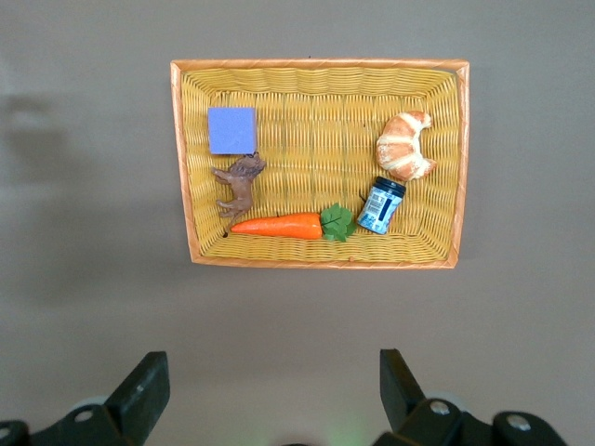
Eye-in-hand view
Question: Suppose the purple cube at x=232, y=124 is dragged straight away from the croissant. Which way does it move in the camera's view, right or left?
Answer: Left.

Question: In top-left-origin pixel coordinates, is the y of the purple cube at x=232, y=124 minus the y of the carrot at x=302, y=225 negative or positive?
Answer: Negative.

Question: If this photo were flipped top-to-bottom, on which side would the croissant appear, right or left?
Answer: Right.

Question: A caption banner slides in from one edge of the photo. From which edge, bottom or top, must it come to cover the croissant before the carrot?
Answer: Top.

